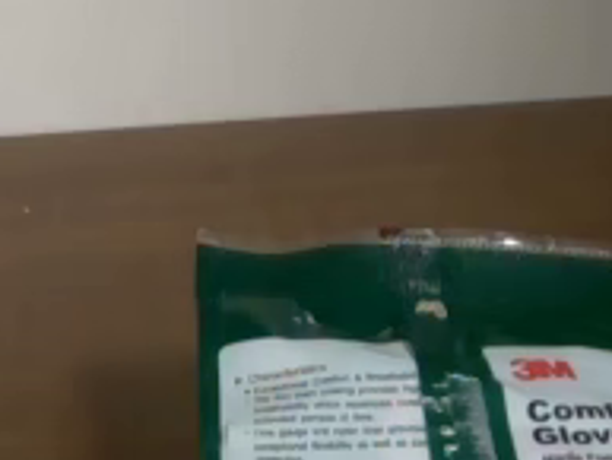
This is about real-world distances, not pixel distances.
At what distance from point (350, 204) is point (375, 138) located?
0.288 feet

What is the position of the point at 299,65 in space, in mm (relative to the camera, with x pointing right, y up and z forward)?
(-7, 98, 630)

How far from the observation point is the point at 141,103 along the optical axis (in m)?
0.62

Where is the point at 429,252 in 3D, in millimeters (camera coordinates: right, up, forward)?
(35, -7, 326)

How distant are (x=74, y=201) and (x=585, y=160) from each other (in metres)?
0.28

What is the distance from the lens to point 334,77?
63.9 centimetres

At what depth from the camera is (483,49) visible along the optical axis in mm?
652

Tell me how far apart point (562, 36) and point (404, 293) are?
1.279 ft

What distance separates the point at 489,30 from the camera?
648mm

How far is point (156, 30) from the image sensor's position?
23.53 inches

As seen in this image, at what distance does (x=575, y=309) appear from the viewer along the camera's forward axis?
302 millimetres

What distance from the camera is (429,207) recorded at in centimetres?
54.8

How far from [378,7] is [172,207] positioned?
0.18m

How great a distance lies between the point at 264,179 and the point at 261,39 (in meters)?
0.10

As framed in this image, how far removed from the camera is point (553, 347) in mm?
291

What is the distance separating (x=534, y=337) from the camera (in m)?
0.29

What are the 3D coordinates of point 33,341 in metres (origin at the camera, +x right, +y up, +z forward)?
(-0.115, -0.047, 0.423)

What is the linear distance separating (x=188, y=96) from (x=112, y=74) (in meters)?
0.05
